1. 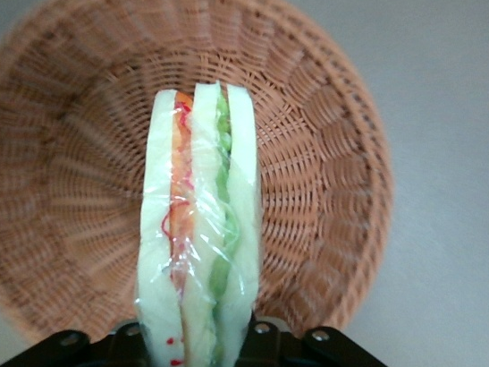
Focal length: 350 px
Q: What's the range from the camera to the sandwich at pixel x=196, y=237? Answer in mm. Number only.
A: 118
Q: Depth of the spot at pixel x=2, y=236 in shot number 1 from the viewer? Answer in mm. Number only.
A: 250
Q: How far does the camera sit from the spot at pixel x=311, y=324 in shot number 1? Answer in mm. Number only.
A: 246
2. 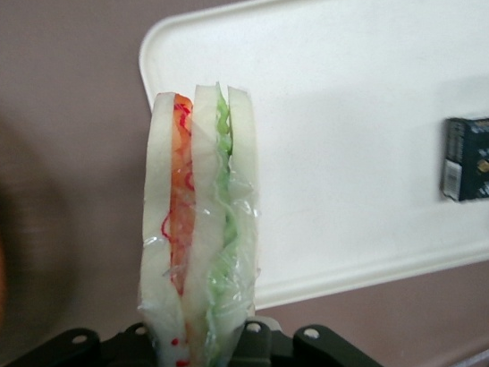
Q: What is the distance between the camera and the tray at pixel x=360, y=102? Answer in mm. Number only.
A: 295
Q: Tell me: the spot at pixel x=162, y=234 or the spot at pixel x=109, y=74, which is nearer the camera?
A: spot at pixel x=162, y=234
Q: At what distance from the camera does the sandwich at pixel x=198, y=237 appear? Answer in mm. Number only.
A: 131
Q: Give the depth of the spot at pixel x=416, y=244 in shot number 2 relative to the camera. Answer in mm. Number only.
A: 336
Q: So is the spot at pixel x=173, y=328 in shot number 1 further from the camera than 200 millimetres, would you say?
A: no
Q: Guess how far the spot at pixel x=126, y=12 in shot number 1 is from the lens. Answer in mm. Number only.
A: 224
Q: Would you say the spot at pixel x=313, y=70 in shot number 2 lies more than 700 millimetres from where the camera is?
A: no
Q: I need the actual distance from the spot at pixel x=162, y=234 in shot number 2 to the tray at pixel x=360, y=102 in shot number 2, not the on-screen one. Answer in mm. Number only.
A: 226
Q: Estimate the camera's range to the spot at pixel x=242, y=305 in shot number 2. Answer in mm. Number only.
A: 127
